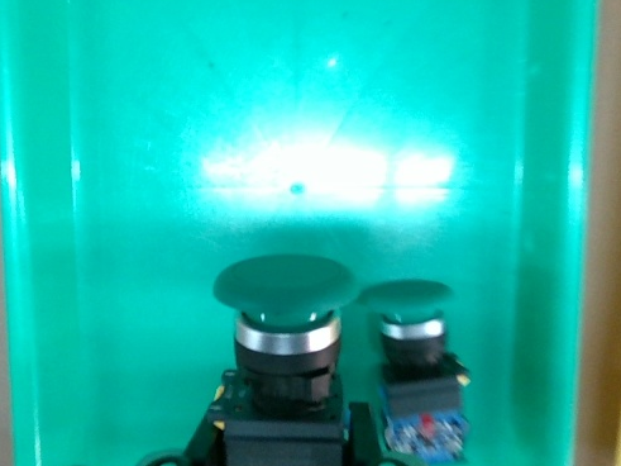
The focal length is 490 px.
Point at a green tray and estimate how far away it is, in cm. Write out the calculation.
Position in the image: (375, 109)
Edges: (4, 233), (582, 233)
Size in pixels = 582 - 4 = 578 px
True size ≈ 24.8 cm
Depth = focal length · true size / size in pixels = 490 · 24.8 / 578 = 21.0 cm
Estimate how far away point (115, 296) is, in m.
0.236
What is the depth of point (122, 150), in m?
0.229
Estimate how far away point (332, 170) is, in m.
0.231
